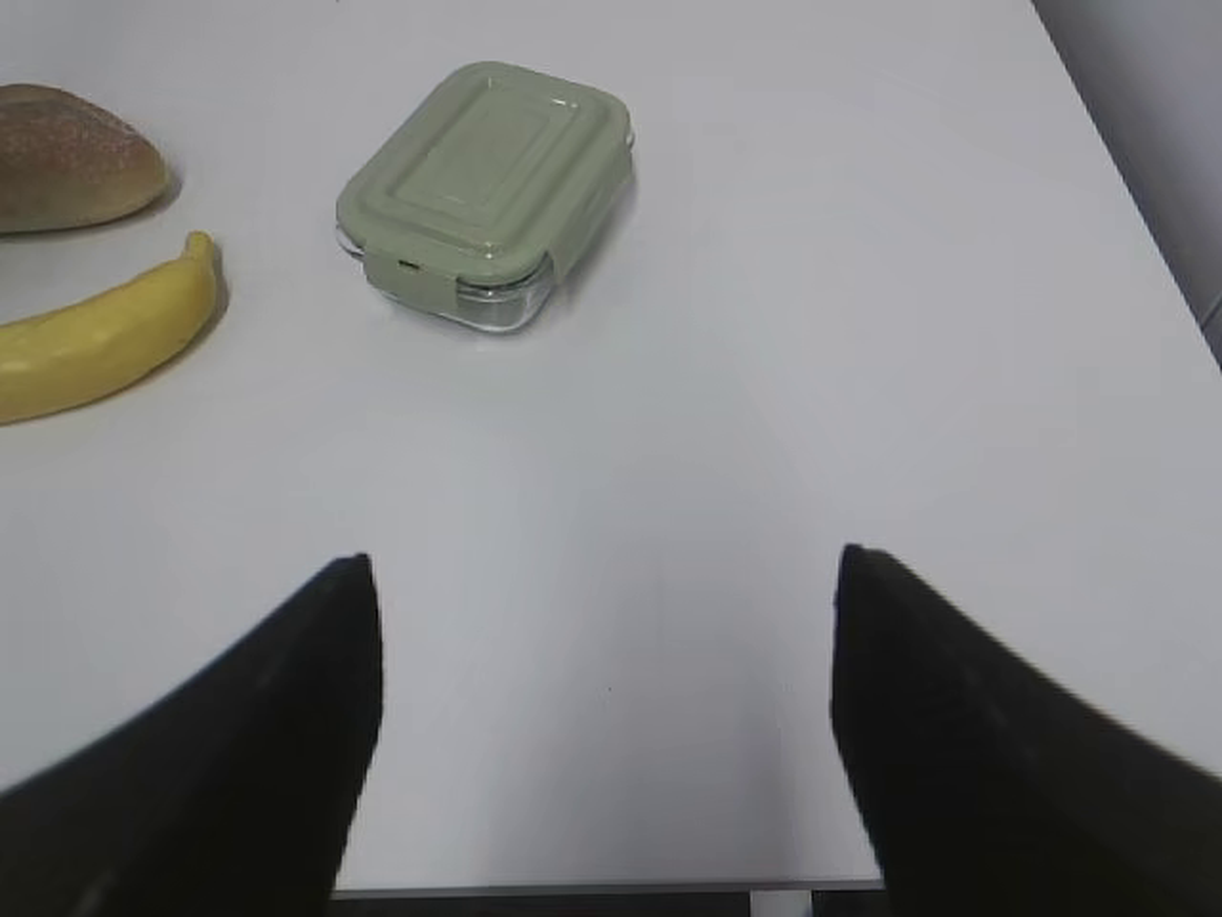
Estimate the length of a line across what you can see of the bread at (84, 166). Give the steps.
Actual span ≈ 5.9 cm
Edges: (84, 102), (84, 224)
Span in pixels = 224 − 102 = 122 px
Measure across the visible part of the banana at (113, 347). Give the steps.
Actual span ≈ 3.9 cm
Edges: (90, 299), (131, 383)
Span in pixels = √((131 − 90)² + (383 − 299)²) = 93 px
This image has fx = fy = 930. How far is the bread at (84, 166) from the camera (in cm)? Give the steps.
Distance = focal length × actual span ÷ span in pixels = 930 × 5.9 ÷ 122 = 45.0 cm
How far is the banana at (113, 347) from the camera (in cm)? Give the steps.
Distance = focal length × actual span ÷ span in pixels = 930 × 3.9 ÷ 93 = 39.0 cm
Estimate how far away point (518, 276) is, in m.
0.394
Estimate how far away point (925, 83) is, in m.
0.553
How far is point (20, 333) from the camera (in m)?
0.394
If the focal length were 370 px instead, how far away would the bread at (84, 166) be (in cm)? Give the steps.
Distance = focal length × actual span ÷ span in pixels = 370 × 5.9 ÷ 122 = 17.9 cm
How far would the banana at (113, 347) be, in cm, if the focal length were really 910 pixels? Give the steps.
Distance = focal length × actual span ÷ span in pixels = 910 × 3.9 ÷ 93 = 38.2 cm
